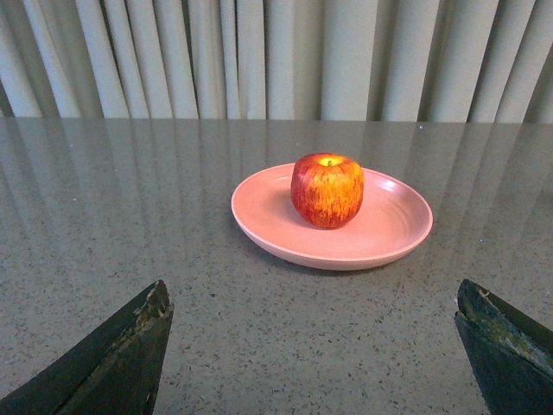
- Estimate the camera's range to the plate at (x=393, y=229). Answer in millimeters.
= 338
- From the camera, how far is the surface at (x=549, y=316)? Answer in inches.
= 10.1
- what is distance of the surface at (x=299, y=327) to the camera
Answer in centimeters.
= 24.1
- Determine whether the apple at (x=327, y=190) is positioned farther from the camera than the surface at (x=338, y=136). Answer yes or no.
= No
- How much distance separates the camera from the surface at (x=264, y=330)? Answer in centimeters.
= 23.8
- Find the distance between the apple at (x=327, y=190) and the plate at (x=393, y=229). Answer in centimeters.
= 8.4
